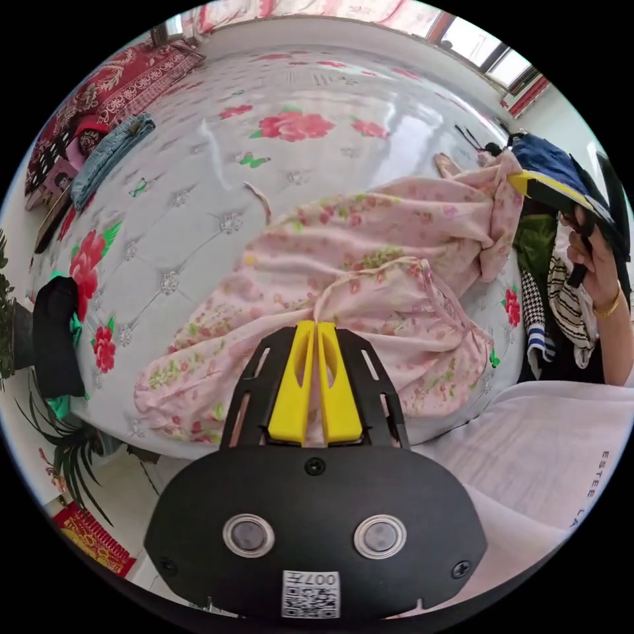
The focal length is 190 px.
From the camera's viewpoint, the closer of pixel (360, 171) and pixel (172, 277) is pixel (172, 277).
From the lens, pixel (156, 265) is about 0.201 m away.
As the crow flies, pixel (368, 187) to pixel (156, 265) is 0.342 m.
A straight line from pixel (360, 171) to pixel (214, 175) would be 0.241 m long.
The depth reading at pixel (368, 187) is 0.239 m.
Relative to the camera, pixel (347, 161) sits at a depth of 0.241 m.
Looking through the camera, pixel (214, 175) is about 0.218 m away.
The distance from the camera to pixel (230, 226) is 0.217 m.
